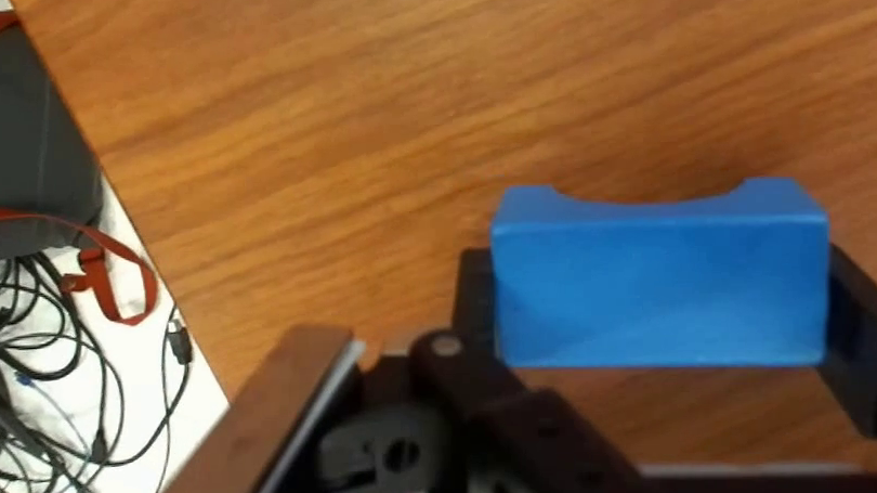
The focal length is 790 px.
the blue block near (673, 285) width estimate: 3 centimetres
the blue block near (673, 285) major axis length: 6 centimetres
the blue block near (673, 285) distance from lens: 15 centimetres
